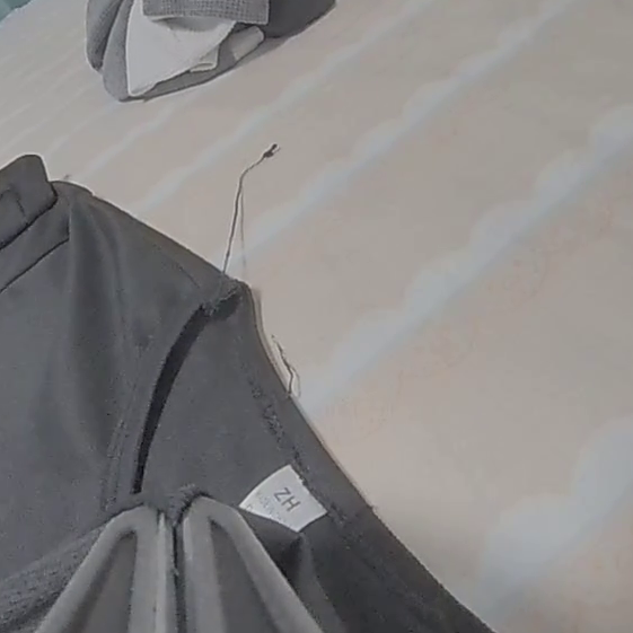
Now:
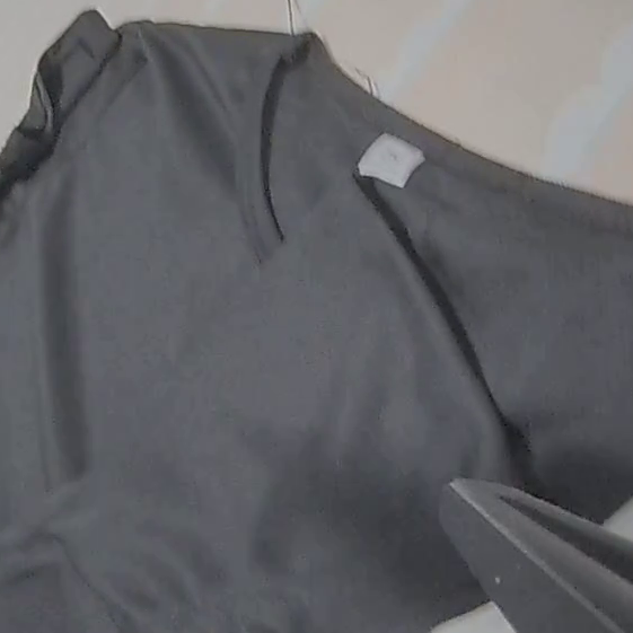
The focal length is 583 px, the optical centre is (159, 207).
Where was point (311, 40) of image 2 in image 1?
[243, 294]
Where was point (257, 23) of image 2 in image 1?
[193, 243]
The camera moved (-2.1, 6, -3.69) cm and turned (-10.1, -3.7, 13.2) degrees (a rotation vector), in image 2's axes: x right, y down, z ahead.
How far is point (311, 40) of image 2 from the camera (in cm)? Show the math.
In image 1: (243, 294)
Lens distortion: too large to triangulate
Estimated depth ~ 25.6 cm
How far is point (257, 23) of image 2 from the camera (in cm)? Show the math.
In image 1: (193, 243)
Lens distortion: small
Corrected for the turn = (193, 243) rotated by (10.1, 3.7, -13.2) degrees = (227, 127)
Parallax in y = 127 - 23 = 104 px
Pixels from centre = 127 - 207 = -80 px
Depth = (focal length * move down - pixels from centre * move ahead) / parallax = (583 * 6 - (-80) * (-3.69)) / 104 = (3498 - 295.2) / 104 = 3202.8 / 104 = 30.8 cm
